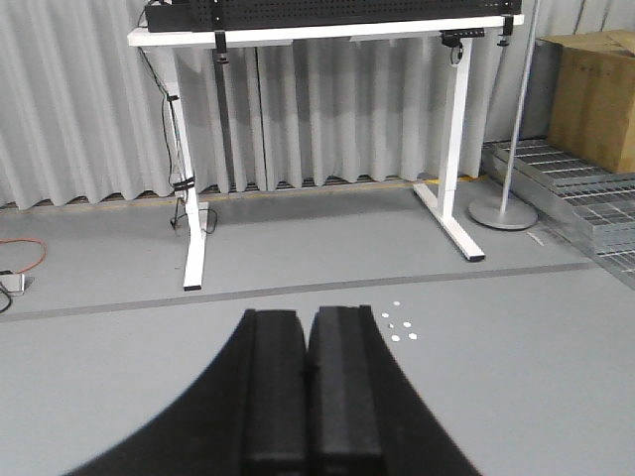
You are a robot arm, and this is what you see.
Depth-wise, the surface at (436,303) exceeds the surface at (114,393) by twenty-nine centimetres.
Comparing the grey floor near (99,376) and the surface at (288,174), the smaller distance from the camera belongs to the grey floor near (99,376).
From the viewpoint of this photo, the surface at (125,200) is two hundred twenty-eight centimetres away.
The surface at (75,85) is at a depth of two hundred seven centimetres.
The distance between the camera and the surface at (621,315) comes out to one hundred fifty-one centimetres.
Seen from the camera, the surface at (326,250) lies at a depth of one hundred eighty-nine centimetres.
